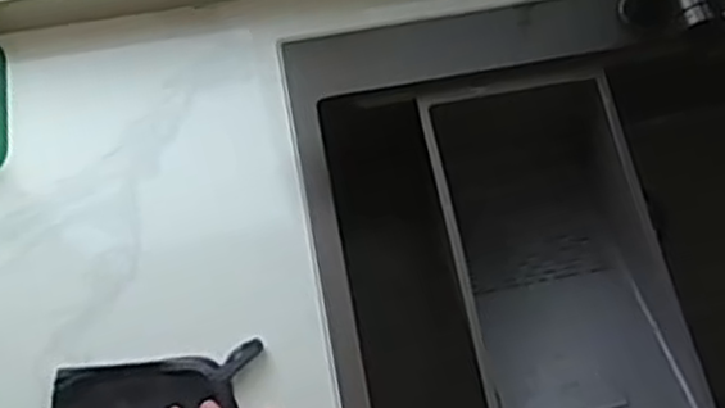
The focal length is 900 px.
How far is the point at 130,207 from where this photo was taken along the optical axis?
84.6 centimetres

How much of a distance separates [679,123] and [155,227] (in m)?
0.571

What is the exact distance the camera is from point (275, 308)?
0.814 meters

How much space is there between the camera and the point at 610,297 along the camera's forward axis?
0.914m

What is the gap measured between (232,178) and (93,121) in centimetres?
15.4

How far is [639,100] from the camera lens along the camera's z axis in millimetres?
992

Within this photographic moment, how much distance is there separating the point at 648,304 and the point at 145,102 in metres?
0.530

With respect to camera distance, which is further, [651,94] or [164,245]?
[651,94]

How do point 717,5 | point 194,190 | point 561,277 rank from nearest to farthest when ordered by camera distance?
point 717,5, point 194,190, point 561,277

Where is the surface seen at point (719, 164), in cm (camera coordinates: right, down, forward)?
(39.2, -4.3, 98.1)

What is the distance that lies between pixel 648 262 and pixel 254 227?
0.376m

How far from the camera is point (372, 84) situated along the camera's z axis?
91.3 centimetres

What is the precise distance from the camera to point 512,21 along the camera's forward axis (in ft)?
2.989

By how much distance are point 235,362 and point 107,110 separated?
27.9 cm

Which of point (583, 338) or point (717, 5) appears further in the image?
point (583, 338)

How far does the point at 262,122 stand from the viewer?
865 millimetres

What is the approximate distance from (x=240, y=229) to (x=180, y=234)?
5.5 centimetres

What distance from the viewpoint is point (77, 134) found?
87.3 centimetres

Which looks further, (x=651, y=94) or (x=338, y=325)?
(x=651, y=94)

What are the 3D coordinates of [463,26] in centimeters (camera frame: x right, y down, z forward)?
(10.5, -18.3, 91.5)

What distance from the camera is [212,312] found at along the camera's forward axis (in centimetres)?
81.7

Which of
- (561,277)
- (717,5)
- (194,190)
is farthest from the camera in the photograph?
(561,277)

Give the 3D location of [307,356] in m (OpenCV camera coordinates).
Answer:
(-0.047, 0.129, 0.801)
